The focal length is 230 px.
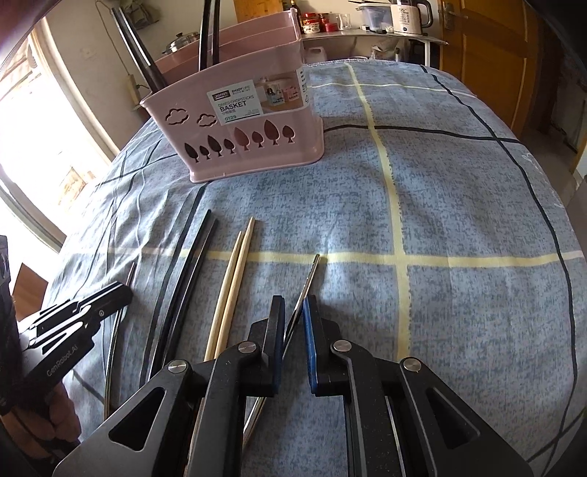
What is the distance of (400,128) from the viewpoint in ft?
0.634

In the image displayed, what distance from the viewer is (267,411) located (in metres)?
0.099

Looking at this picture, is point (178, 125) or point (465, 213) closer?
point (465, 213)

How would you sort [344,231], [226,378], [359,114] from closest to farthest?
[226,378] → [344,231] → [359,114]

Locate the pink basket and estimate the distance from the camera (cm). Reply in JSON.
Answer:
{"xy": [253, 121], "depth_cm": 16.4}

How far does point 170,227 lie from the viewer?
0.628 feet

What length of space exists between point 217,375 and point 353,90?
35.6cm

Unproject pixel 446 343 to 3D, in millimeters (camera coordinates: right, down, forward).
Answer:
(84, 53, 94)

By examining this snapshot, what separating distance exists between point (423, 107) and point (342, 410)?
321 mm

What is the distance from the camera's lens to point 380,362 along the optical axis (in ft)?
0.239

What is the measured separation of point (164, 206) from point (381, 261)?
0.686 ft

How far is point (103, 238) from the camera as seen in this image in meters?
0.220

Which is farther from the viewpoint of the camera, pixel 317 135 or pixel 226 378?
pixel 317 135

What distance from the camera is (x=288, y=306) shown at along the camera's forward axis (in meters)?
0.129

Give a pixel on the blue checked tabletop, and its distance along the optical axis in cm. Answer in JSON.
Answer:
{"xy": [459, 191], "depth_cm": 13.8}

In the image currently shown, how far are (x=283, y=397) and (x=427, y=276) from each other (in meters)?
0.107

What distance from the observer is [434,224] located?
0.130 meters

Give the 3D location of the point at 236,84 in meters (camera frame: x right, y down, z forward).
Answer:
(-0.041, -0.121, 0.133)

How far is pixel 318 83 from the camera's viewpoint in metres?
0.301
